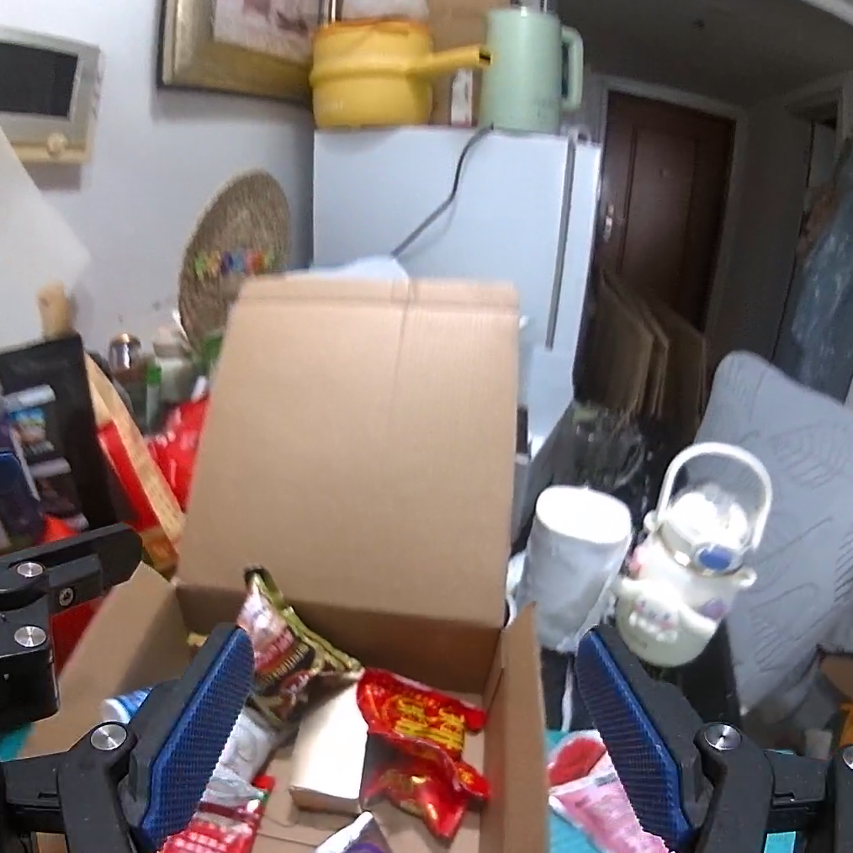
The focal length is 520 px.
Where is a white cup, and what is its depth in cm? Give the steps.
Position in the image: (574, 574)
Endpoints: (524, 557), (615, 581)
Size in the image = √((615 - 524)² + (581 - 557)²) = 94 px
Physical size ≈ 7.5 cm
Depth = focal length × physical size / size in the image = 520 × 7.5 / 94 = 41.5 cm
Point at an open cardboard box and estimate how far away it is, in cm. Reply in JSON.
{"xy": [368, 437], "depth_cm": 35.6}
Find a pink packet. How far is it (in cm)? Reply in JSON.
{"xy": [602, 802], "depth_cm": 28.9}
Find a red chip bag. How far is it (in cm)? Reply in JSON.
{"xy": [423, 735], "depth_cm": 30.2}
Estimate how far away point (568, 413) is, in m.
0.605
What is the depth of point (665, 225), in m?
2.977
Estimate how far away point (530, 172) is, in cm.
72.5
